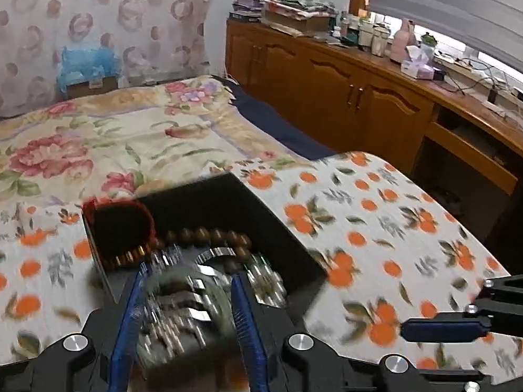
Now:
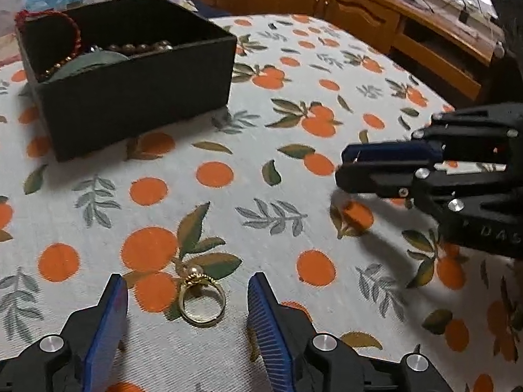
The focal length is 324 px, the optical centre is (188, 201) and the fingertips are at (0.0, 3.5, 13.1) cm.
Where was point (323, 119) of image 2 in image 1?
[387, 321]
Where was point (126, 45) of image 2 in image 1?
[200, 230]
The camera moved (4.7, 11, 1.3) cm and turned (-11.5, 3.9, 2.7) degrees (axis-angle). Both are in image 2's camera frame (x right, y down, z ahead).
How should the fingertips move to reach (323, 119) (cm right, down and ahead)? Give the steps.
In image 1: (387, 321)
Lens distortion: too large to triangulate
Depth ≈ 23.2 cm
Right of the camera ≈ 10.5 cm
Down from the camera ≈ -6.4 cm
From the fingertips = (right, down, depth) - fingertips = (10.5, -6.4, 23.2) - (0.0, 3.5, 13.1) = (10.5, -9.9, 10.1) cm
Between the fingers? no
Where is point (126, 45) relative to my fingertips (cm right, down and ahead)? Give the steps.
In image 1: (200, 230)
Lens distortion: too large to triangulate
Depth ≈ 26.5 cm
Right of the camera ≈ -5.6 cm
Down from the camera ≈ -14.0 cm
From the fingertips = (right, down, depth) - fingertips = (-5.6, -14.0, 26.5) - (0.0, 3.5, 13.1) = (-5.6, -17.5, 13.4) cm
Between the fingers? no
